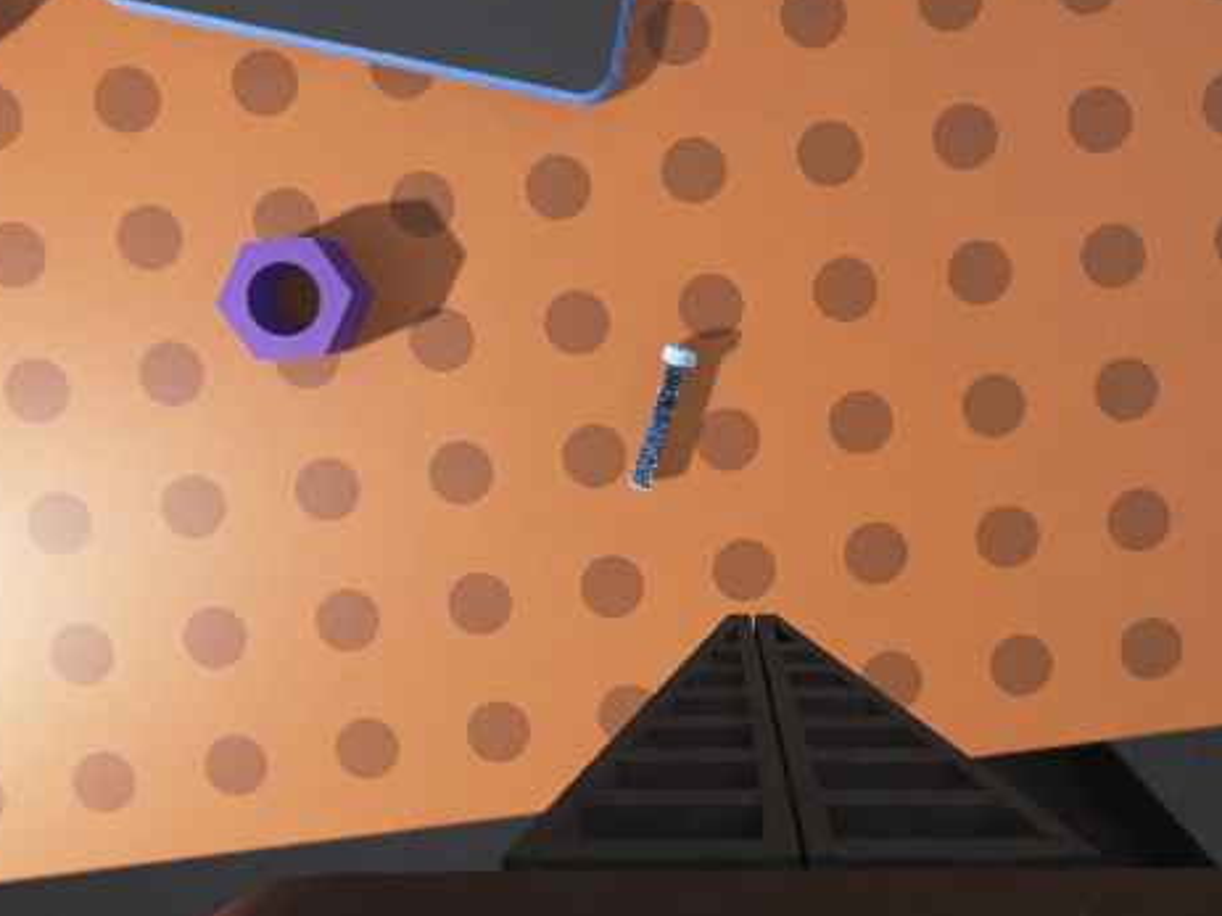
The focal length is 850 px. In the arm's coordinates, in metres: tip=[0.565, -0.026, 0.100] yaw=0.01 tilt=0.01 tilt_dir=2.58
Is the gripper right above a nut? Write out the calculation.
Nut: pixel (262, 289)
Going straight down, the gripper lands at: (734, 514)
Error right in the picture ≈ -0.133 m
Error up in the picture ≈ 0.065 m
Picture right, in the arm's axes = (cos(yaw), sin(yaw)) = (cos(0.01), sin(0.01)) = (1.000, 0.010)
Picture up, in the arm's axes = (-sin(yaw), cos(yaw)) = (-0.010, 1.000)
Move = error right × picture right + error up × picture up = -0.133 × (1.000, 0.010) + 0.065 × (-0.010, 1.000) = (-0.134, 0.064) m
Target = tip + move = (0.565, -0.026) + (-0.134, 0.064) = (0.431, 0.038) m
Distance to move = √((-0.134)² + 0.064²) = 0.148 m
Lined up (within 0.02 m)? 0.148 ≥ 0.02, so no
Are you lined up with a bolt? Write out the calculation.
Bolt: pixel (661, 413)
Going straight down, the gripper lands at: (734, 514)
Error right in the picture ≈ -0.022 m
Error up in the picture ≈ 0.031 m
Picture right, in the arm's axes = (cos(yaw), sin(yaw)) = (cos(0.01), sin(0.01)) = (1.000, 0.010)
Picture up, in the arm's axes = (-sin(yaw), cos(yaw)) = (-0.010, 1.000)
Move = error right × picture right + error up × picture up = -0.022 × (1.000, 0.010) + 0.031 × (-0.010, 1.000) = (-0.022, 0.031) m
Target = tip + move = (0.565, -0.026) + (-0.022, 0.031) = (0.543, 0.005) m
Distance to move = √((-0.022)² + 0.031²) = 0.038 m
Lined up (within 0.02 m)? 0.038 ≥ 0.02, so no
